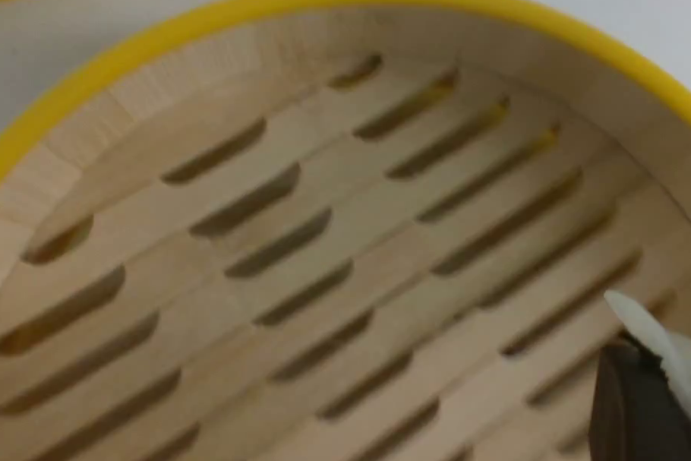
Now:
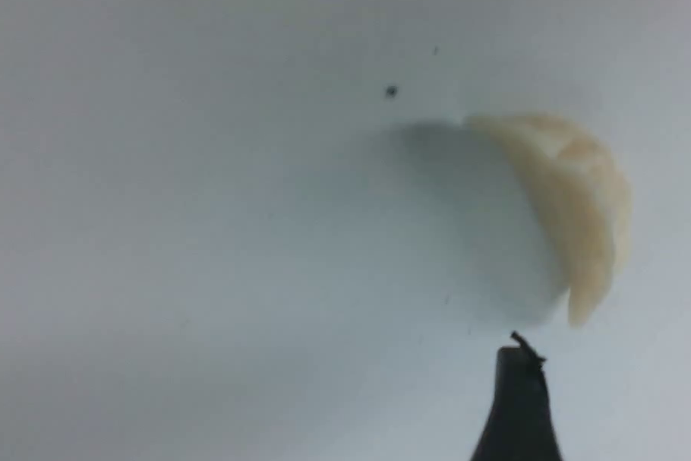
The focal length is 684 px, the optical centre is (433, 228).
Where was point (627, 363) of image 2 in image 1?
out of view
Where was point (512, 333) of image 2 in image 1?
out of view
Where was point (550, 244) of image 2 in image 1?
out of view
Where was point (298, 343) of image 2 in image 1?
out of view
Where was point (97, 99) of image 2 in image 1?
out of view
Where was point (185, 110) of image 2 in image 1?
out of view
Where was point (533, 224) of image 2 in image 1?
out of view
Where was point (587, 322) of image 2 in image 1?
out of view
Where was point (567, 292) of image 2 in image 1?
out of view
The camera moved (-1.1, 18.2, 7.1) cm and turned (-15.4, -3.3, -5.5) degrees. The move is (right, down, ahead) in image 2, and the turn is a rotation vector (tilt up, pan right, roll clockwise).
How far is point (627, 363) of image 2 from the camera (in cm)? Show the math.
Match in image 1: out of view, so can't triangulate
Depth ≈ 19.2 cm
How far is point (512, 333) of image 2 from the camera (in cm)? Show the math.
Match in image 1: out of view, so can't triangulate
Depth ≈ 18.6 cm
